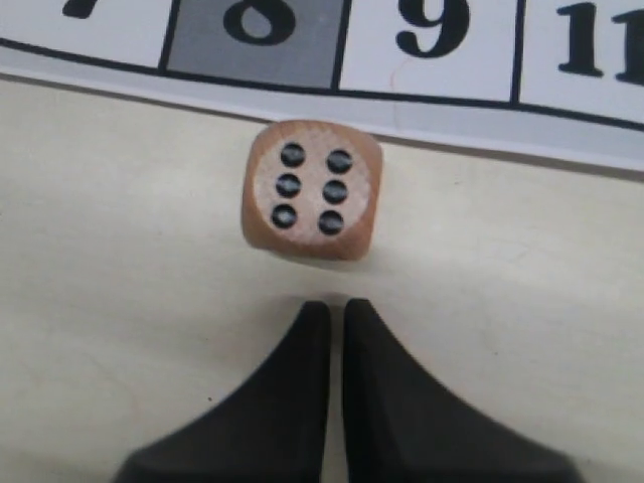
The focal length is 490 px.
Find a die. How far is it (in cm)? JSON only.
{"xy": [314, 171], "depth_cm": 10.6}
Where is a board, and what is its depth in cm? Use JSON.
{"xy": [539, 77], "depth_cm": 13.3}
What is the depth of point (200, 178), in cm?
13.3
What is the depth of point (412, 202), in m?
0.132
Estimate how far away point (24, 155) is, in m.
0.135
